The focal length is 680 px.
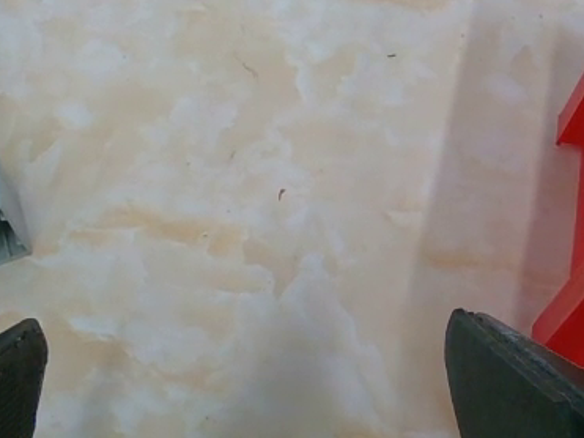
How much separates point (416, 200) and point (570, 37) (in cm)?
11.0

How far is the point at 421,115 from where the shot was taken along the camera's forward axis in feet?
0.890

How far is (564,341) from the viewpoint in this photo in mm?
192

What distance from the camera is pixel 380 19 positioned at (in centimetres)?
30.0

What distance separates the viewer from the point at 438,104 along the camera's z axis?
275mm

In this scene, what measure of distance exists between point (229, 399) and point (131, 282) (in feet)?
0.177

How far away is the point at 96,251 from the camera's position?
238 mm

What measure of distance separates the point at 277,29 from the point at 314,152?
6.8cm

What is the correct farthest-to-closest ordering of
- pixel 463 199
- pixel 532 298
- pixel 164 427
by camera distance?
pixel 463 199 → pixel 532 298 → pixel 164 427

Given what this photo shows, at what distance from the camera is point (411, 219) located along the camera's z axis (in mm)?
246

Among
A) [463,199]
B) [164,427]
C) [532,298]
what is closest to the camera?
[164,427]

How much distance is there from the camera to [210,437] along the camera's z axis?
20.5cm

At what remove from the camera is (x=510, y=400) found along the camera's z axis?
0.385 ft

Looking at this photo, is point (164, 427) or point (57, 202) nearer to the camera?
point (164, 427)

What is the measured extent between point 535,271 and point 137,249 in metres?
0.138

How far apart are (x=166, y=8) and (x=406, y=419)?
0.666 feet

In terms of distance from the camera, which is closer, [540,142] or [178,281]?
[178,281]

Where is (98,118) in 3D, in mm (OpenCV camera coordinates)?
(-78, -40, 270)

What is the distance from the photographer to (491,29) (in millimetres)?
297

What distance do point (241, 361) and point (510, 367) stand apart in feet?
0.376

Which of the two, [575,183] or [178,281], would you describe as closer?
[178,281]

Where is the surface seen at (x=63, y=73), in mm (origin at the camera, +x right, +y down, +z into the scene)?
(-96, -61, 283)

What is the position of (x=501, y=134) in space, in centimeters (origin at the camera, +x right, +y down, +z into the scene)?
(8.0, -3.2, 26.7)
